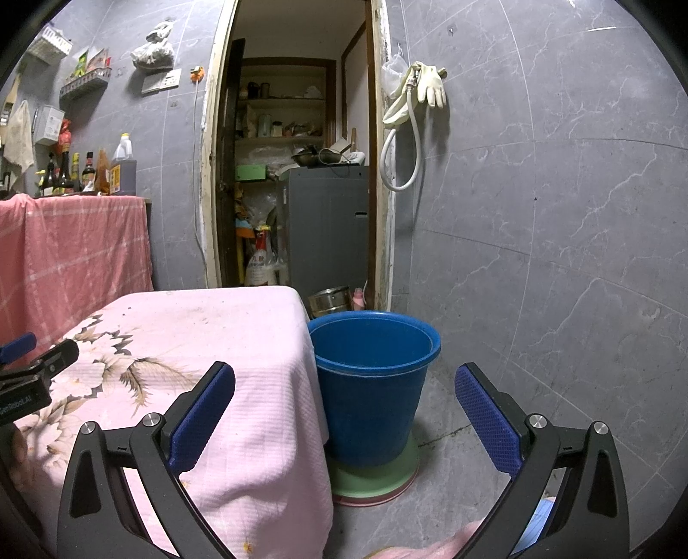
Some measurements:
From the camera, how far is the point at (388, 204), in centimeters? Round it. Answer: ~106 centimeters.
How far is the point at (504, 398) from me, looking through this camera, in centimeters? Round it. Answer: ~8 centimeters.
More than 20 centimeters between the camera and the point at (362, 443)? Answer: Yes.
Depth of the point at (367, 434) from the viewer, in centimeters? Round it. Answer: ~44 centimeters.
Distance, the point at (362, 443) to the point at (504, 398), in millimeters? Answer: ~459 millimeters.
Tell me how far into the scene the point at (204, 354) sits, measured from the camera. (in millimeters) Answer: ~290 millimeters.
